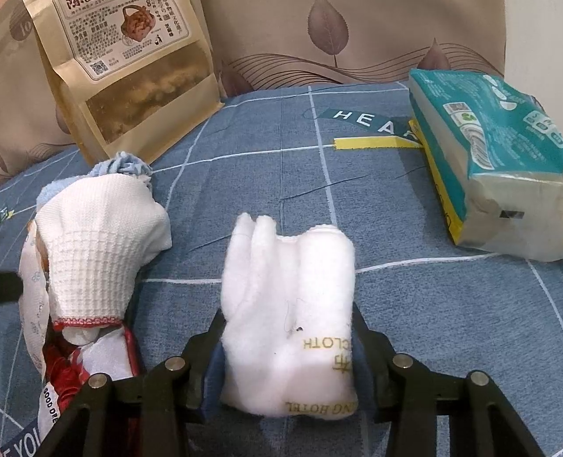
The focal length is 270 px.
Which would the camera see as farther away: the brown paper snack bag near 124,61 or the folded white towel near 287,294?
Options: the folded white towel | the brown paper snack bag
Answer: the brown paper snack bag
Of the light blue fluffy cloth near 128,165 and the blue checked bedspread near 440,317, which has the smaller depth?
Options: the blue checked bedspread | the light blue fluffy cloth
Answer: the blue checked bedspread
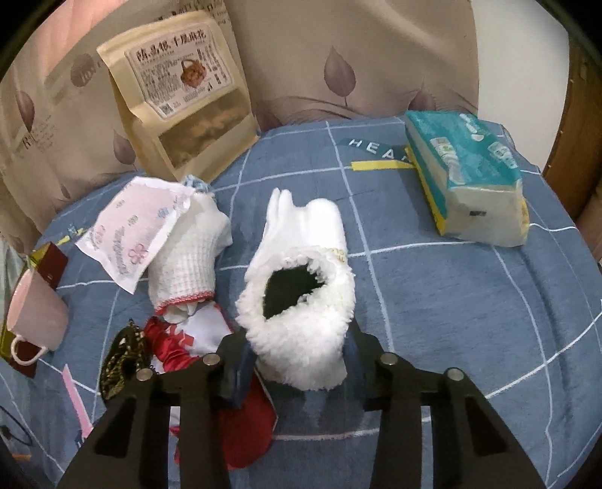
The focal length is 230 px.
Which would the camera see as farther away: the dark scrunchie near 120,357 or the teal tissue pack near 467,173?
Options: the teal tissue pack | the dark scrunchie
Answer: the teal tissue pack
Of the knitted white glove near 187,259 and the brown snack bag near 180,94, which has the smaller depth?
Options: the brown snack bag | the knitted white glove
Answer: the knitted white glove
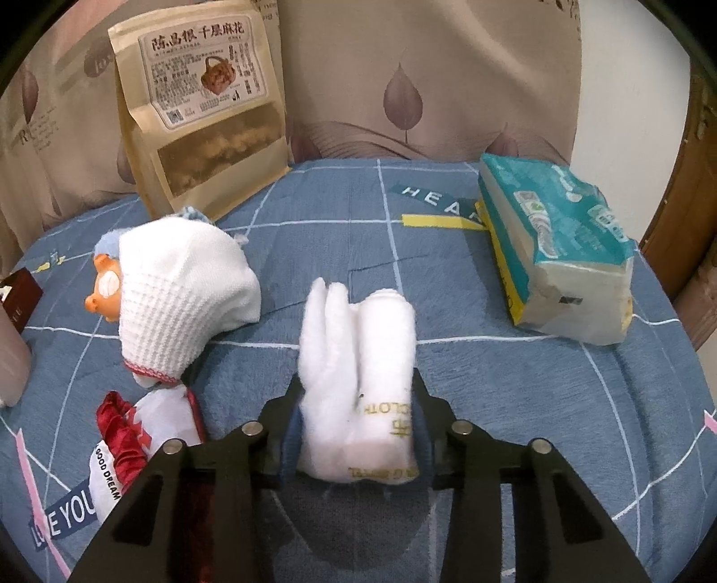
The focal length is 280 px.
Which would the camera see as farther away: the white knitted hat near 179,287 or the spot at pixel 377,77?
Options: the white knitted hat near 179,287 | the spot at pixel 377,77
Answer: the spot at pixel 377,77
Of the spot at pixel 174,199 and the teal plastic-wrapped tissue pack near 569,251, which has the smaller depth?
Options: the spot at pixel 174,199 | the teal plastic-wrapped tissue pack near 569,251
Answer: the teal plastic-wrapped tissue pack near 569,251
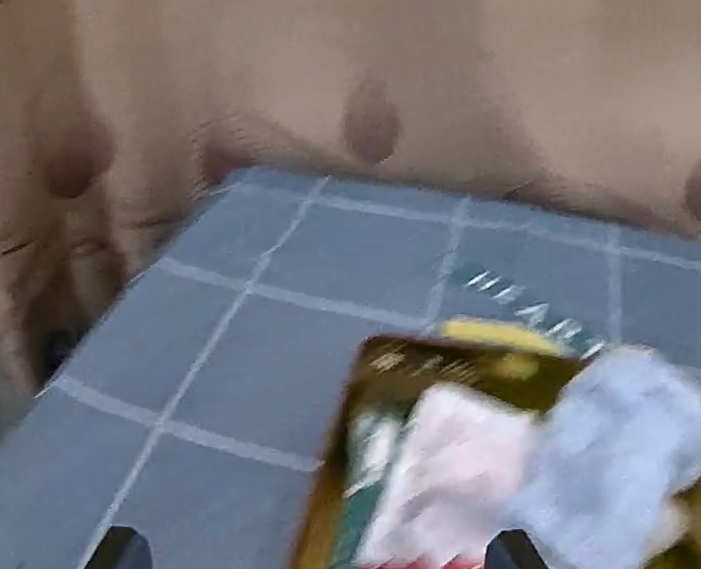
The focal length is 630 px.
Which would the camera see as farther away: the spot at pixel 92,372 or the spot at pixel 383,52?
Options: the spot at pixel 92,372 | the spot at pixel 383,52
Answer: the spot at pixel 383,52
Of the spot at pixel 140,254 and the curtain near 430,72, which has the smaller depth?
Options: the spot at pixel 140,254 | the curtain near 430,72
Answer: the curtain near 430,72
